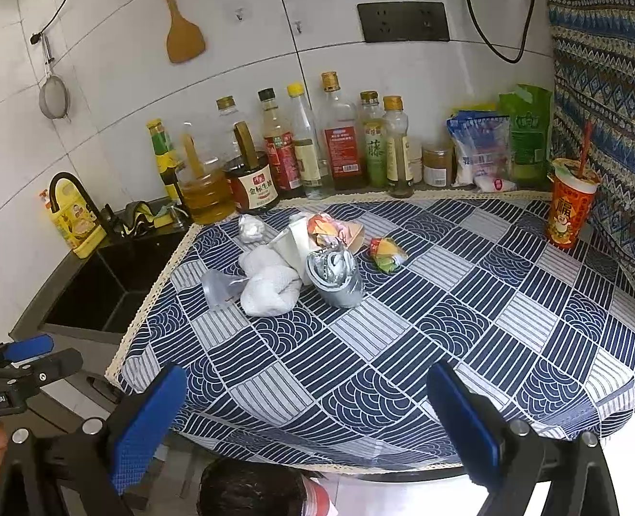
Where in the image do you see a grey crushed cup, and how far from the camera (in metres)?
[335, 278], 0.324 metres

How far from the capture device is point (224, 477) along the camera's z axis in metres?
0.519

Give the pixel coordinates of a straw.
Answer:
[586, 150]

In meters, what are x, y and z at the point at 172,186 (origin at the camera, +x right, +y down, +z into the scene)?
(-0.353, -0.182, 0.655)

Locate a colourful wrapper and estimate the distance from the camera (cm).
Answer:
(387,252), 42.1 cm

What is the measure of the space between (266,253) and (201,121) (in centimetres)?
40.7

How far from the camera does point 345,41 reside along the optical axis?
47.3 centimetres

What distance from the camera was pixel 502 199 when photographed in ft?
1.683

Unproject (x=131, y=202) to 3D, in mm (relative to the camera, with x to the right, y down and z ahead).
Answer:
(-570, -186, 778)

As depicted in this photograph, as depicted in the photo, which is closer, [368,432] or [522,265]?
[368,432]

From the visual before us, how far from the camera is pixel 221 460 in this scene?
20.65 inches

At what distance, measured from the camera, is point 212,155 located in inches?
23.35

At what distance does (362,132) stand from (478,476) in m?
0.606

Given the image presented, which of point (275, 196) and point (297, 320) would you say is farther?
point (275, 196)

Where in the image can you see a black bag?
(250, 504)

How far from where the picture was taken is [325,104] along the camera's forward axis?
1.761 ft

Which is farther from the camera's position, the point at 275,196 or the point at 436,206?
the point at 275,196

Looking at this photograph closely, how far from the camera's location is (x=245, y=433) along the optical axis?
420 millimetres

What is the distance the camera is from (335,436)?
0.962ft

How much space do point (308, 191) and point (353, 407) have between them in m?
0.454

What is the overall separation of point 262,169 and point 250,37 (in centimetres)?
30.1
